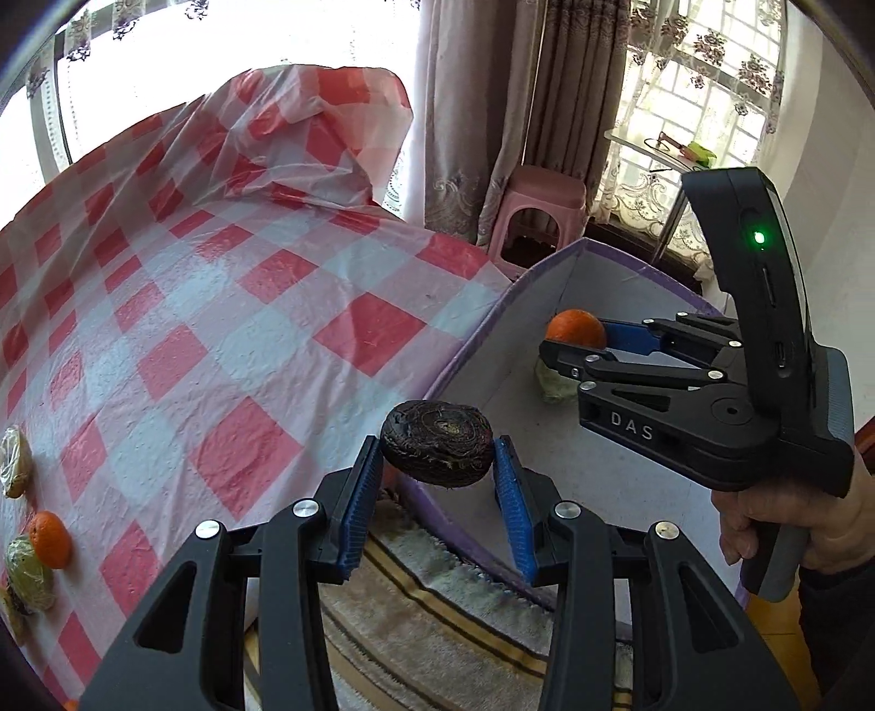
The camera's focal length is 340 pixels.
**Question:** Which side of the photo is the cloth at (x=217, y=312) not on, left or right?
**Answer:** right

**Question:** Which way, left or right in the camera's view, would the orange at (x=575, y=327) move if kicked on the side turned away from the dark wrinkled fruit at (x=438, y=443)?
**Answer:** left

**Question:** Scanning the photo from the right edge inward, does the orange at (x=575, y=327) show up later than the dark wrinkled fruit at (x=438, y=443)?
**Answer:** no

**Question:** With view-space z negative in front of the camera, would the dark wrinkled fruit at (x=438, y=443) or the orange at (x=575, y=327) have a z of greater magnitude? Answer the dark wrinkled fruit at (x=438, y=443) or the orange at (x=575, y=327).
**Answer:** the orange

